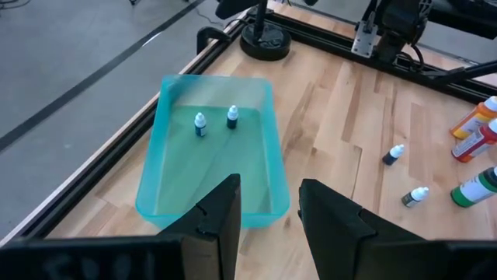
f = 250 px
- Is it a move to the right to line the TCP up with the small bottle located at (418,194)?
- Yes
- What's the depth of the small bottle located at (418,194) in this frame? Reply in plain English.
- 15.0 inches from the camera.
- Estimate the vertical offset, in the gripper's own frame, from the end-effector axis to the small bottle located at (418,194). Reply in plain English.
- Move 5.9 inches down.
